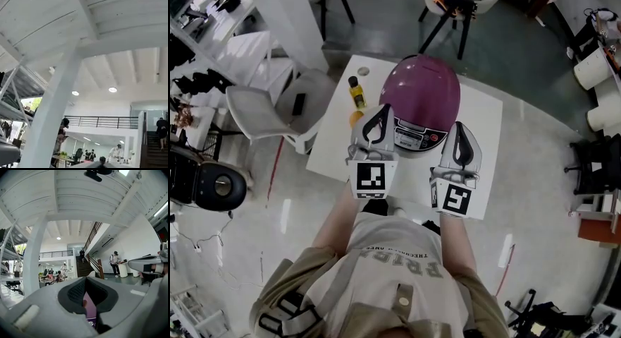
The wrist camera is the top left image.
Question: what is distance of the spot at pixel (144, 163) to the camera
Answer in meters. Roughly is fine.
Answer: roughly 1.82 meters

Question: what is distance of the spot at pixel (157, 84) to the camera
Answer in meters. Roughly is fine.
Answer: roughly 6.41 meters

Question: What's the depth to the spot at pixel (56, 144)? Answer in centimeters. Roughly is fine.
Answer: roughly 236 centimeters

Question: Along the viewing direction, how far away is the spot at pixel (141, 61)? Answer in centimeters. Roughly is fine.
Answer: roughly 573 centimeters

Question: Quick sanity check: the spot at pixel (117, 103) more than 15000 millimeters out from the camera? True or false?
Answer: false

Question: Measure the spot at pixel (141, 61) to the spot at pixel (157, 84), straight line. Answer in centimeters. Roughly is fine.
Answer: roughly 216 centimeters

